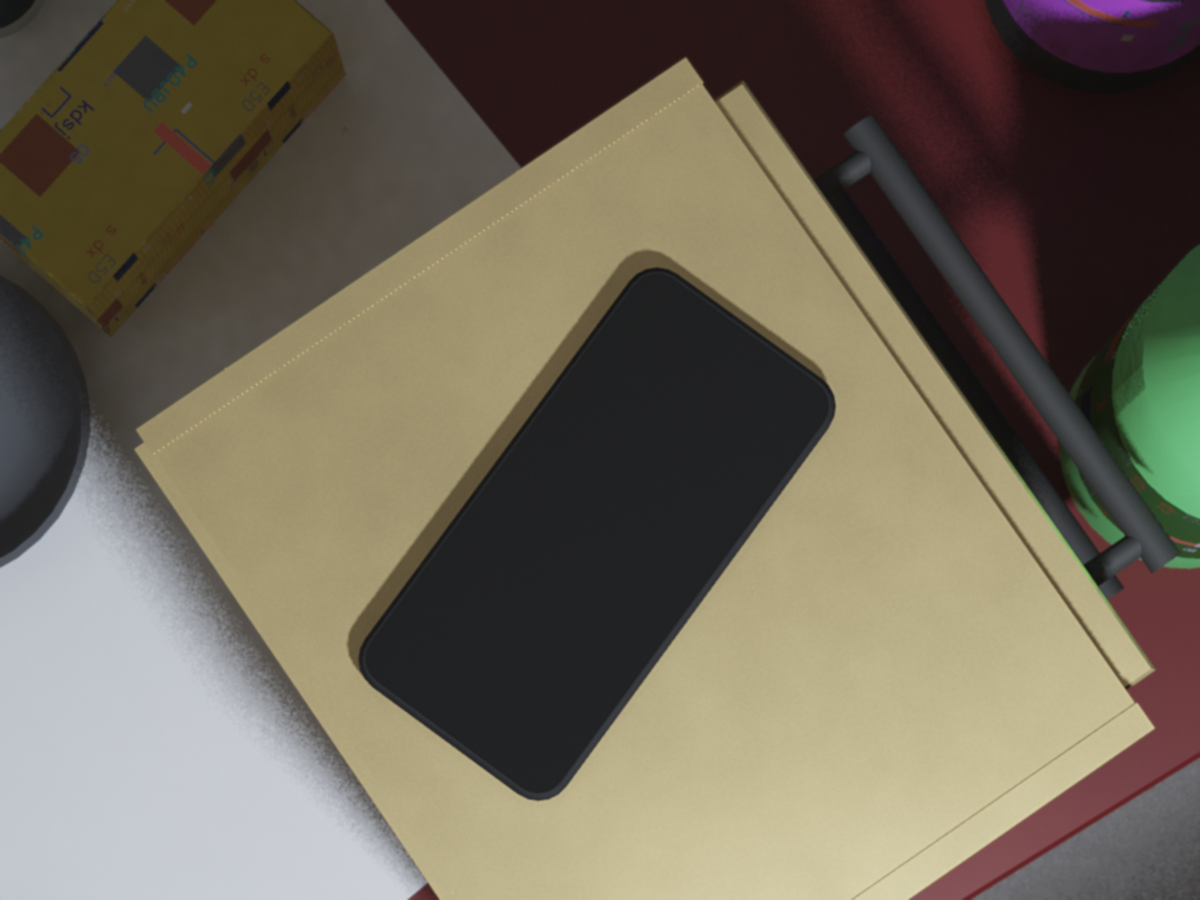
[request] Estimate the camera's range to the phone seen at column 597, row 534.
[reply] 1.22 m.
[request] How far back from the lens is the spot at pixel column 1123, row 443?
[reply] 1.37 m.
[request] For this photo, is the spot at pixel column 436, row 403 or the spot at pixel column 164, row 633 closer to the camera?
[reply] The spot at pixel column 436, row 403.
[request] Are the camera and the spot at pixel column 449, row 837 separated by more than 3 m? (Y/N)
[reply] N.
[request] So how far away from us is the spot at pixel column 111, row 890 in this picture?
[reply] 1.50 m.
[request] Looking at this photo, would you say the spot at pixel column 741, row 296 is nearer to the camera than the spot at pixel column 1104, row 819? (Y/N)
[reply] Y.
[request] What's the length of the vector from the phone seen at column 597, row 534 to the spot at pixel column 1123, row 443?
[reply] 0.22 m.
